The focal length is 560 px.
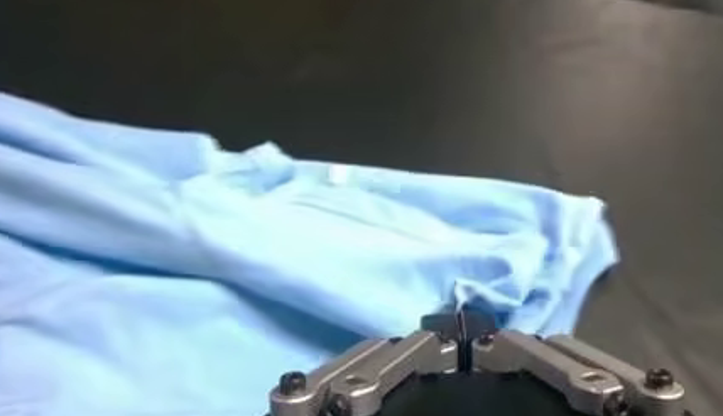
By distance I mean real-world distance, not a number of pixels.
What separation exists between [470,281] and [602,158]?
0.14 metres

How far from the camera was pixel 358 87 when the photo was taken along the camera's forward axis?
0.39 m

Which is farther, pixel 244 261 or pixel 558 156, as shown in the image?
pixel 558 156

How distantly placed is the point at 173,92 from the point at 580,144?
26.9 centimetres

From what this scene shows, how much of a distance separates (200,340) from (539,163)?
0.696 ft

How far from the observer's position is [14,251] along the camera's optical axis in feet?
0.89

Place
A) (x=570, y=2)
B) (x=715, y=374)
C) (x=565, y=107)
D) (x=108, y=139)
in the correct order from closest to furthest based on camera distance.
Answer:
(x=715, y=374)
(x=108, y=139)
(x=565, y=107)
(x=570, y=2)

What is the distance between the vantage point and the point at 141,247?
0.853 ft

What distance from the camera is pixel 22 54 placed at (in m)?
0.41

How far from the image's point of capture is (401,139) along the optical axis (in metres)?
0.35

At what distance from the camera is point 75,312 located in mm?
263

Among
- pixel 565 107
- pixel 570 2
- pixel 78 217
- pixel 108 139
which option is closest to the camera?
pixel 78 217

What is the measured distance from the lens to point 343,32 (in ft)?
1.45

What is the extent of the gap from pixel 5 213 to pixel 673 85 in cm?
43.1

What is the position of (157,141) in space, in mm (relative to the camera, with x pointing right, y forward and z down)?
(-106, 307, -35)

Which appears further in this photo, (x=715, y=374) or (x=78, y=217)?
(x=78, y=217)

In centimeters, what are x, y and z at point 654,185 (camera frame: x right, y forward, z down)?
(17.8, 31.7, -1.4)

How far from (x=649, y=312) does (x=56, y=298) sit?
270 mm

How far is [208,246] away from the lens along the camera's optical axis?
26.9cm

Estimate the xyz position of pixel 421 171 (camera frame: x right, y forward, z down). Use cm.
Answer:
(3.6, 32.4, -2.1)

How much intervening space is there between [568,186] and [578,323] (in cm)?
9.4

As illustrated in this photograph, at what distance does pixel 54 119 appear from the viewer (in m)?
0.32

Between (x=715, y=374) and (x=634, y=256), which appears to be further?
(x=634, y=256)
